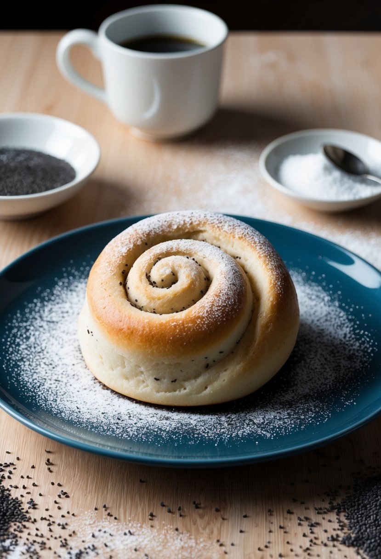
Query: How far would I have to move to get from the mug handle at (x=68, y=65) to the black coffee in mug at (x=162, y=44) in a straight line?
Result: 6.9 cm.
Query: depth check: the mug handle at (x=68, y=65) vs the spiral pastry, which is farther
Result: The mug handle.
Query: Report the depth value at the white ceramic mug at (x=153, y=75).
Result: 65.3 cm.
